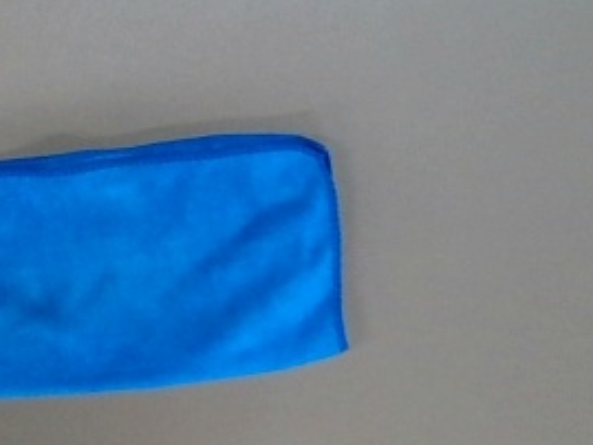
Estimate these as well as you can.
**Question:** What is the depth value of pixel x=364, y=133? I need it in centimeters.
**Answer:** 49 cm.

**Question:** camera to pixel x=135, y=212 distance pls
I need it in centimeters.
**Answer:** 49 cm.

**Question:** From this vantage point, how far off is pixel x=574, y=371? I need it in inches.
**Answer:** 22 in.

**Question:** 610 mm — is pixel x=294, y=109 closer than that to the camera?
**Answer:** Yes.

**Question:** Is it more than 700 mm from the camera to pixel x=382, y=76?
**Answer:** No.

